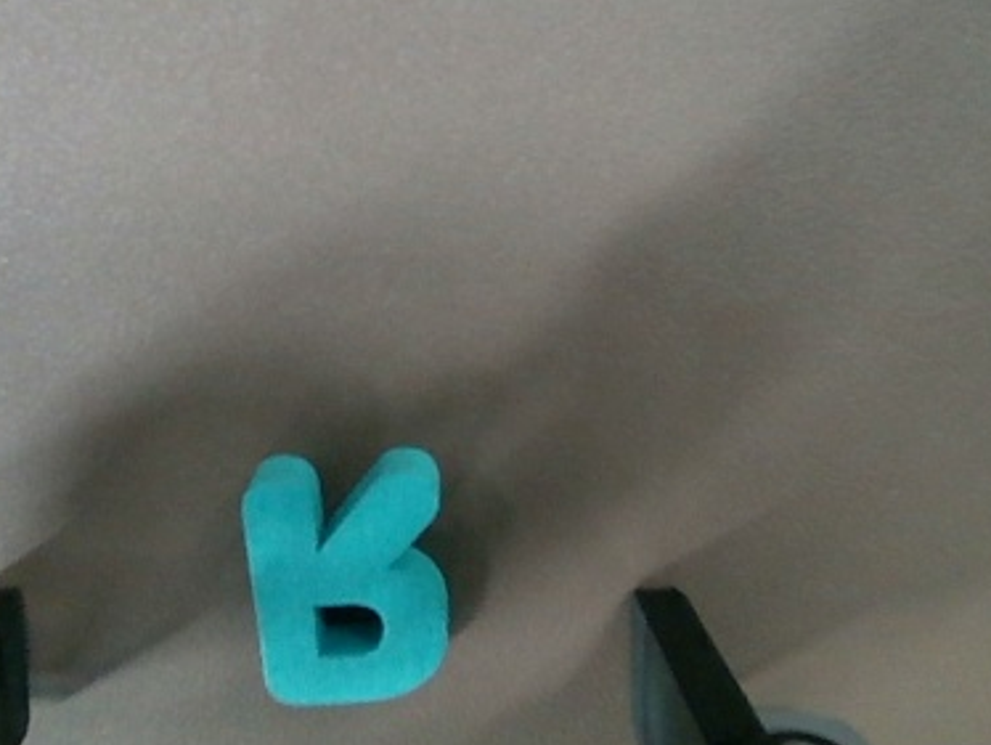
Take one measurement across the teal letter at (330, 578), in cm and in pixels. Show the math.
True size ≈ 2.4 cm
Endpoints: (252, 584), (437, 571)
Size in the image = √((437 − 252)² + (584 − 571)²) = 185 px
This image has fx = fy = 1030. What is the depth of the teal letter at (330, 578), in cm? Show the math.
Distance = focal length × true size / size in the image = 1030 × 2.4 / 185 = 13.4 cm
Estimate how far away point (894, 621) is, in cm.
14.1
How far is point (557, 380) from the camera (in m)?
0.134
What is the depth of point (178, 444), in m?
0.138
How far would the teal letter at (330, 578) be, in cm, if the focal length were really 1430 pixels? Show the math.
Distance = focal length × true size / size in the image = 1430 × 2.4 / 185 = 18.6 cm
